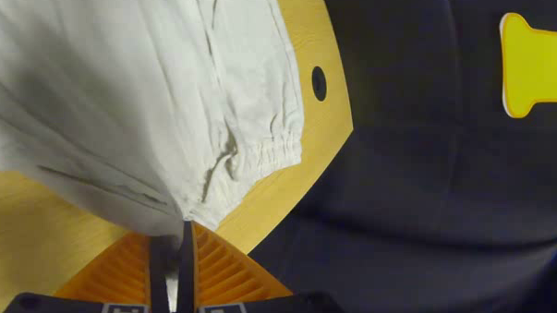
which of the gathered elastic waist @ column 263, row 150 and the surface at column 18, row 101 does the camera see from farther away The more distant is the gathered elastic waist @ column 263, row 150.
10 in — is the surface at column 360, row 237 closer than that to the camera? no
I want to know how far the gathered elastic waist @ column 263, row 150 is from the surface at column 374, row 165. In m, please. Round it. They're about 0.34 m apart.
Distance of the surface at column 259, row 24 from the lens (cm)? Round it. Approximately 28 cm.
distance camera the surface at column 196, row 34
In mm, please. Estimated at 207 mm.
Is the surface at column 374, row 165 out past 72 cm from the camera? no
